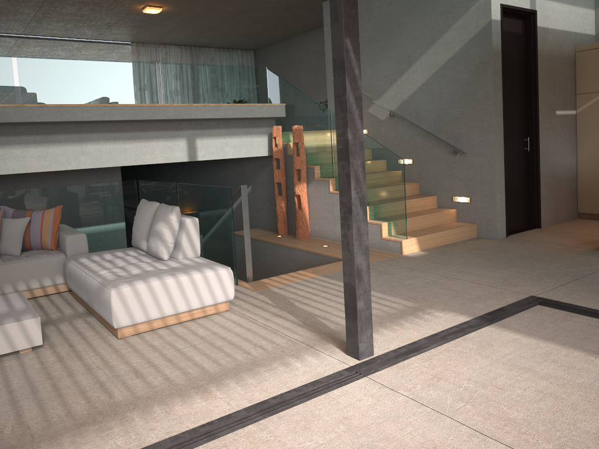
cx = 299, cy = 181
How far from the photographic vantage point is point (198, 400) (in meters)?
2.83

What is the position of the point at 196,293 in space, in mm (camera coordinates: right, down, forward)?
(-819, 890, 4102)

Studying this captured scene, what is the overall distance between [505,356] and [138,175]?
11.7 m

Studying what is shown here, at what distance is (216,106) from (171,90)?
0.64m

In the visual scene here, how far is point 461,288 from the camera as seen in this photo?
4.61 m

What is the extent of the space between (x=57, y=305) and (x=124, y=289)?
143 cm

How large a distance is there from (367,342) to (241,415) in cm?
97

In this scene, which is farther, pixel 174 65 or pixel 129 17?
pixel 129 17

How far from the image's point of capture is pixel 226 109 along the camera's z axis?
7.18 m

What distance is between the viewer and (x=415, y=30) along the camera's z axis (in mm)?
7399

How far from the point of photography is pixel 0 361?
354 centimetres

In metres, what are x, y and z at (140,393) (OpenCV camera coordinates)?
(-0.91, 1.21, 2.96)

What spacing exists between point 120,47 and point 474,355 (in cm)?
1359

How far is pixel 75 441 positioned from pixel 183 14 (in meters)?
10.2

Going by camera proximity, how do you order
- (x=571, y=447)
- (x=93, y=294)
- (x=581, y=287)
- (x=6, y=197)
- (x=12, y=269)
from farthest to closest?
(x=6, y=197) > (x=12, y=269) > (x=581, y=287) > (x=93, y=294) > (x=571, y=447)

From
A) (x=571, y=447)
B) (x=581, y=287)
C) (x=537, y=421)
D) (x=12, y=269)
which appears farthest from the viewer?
(x=12, y=269)

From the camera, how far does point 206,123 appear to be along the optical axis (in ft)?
24.0

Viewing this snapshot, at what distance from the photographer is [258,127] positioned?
783 cm

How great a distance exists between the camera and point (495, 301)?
4214 mm

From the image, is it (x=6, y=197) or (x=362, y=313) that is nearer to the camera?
(x=362, y=313)

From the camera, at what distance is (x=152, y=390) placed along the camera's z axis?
117 inches

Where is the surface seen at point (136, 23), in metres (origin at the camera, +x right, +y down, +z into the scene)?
(-3.72, -3.61, 11.81)

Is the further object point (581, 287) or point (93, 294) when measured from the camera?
point (581, 287)
